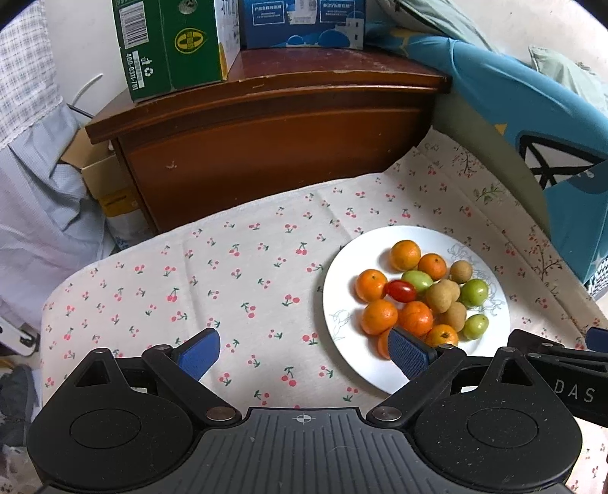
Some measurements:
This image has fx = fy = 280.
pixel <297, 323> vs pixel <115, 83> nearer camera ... pixel <297, 323>
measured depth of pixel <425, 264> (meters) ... 0.28
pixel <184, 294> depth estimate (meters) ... 0.28
